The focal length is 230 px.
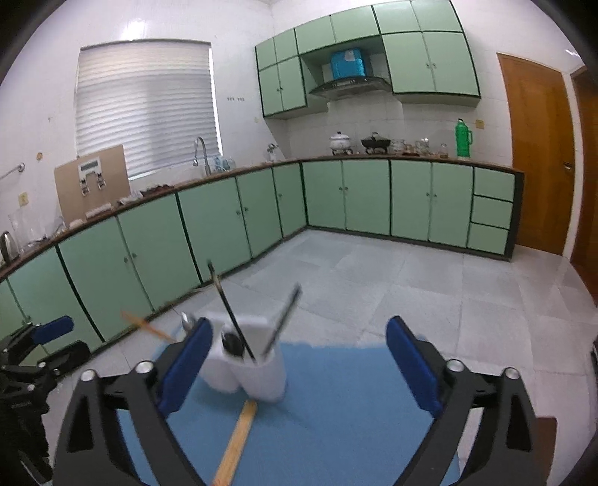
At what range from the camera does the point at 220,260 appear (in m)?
1.705

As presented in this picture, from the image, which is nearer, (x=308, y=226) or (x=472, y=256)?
(x=472, y=256)

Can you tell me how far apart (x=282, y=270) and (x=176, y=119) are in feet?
5.595

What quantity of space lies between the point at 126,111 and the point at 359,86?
2.137 metres

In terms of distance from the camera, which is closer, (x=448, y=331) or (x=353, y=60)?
(x=448, y=331)

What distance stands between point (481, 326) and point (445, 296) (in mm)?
333

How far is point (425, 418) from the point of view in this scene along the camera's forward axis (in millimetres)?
233

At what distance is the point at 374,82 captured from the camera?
1580 mm

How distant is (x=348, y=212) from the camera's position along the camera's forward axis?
2217 mm

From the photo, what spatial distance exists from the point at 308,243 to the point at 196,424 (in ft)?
6.573

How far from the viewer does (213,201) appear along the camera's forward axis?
5.108 feet

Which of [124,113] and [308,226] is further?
[308,226]

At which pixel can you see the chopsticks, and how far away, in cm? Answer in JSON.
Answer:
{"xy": [237, 441], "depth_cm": 23.7}

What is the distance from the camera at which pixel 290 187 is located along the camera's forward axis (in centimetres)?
224.1

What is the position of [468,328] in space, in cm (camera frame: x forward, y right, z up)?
(93.2, 91.0, -39.5)

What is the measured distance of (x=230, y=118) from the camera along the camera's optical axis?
2105mm

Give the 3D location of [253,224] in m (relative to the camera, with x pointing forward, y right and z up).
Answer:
(1.904, -0.378, 0.252)

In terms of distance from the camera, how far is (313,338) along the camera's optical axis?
1100 mm

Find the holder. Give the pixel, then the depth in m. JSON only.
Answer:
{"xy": [247, 370], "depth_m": 0.253}
